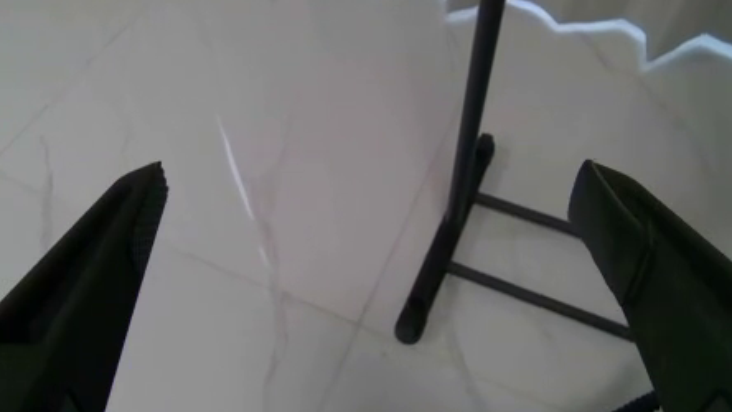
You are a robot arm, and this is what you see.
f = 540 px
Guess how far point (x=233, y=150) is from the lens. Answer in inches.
39.2 in
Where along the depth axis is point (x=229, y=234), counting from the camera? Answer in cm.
90.4 cm
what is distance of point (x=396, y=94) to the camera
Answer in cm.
105.8 cm
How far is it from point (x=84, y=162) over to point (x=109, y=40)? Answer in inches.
13.6 in
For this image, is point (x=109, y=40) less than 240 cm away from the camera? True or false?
True
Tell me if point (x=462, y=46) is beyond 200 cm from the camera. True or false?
False
